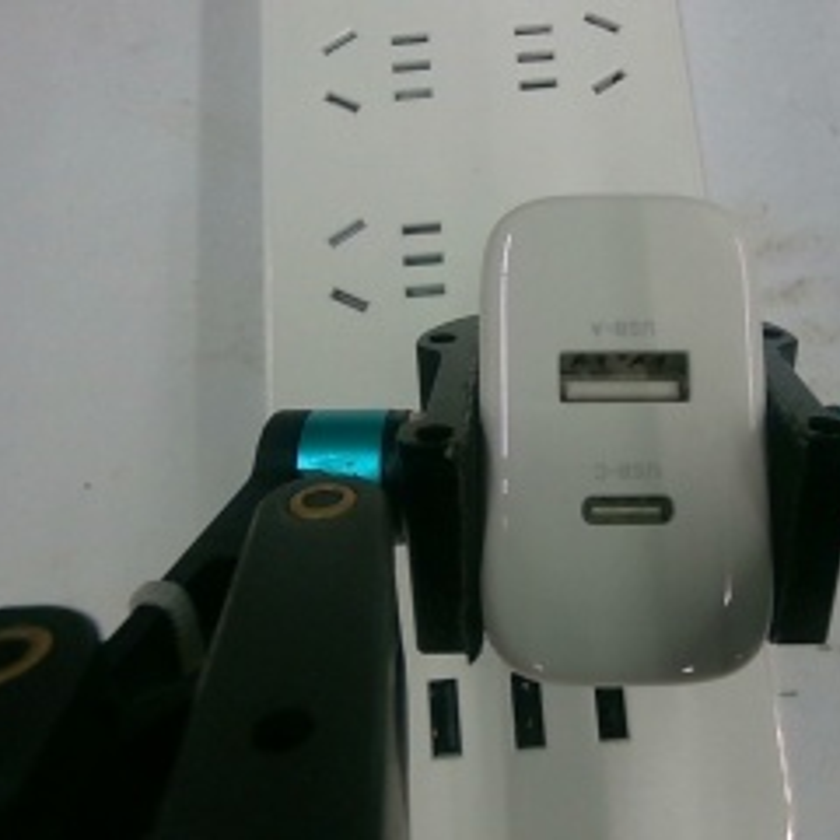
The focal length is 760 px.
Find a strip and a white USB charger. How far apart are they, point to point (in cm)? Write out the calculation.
Strip: pixel (481, 141), depth ~ 15.0 cm
White USB charger: pixel (624, 474), depth ~ 9.1 cm
Difference in the image plane ~ 6.5 cm
Depth difference = 15.0 - 9.1 = 5.9 cm
Total distance = sqrt(difference in the image plane**2 + depth difference**2) = sqrt(6.5**2 + 5.9**2) = 8.8 cm
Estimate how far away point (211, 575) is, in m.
0.076
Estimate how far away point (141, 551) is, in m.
0.162
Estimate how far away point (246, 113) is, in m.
0.184
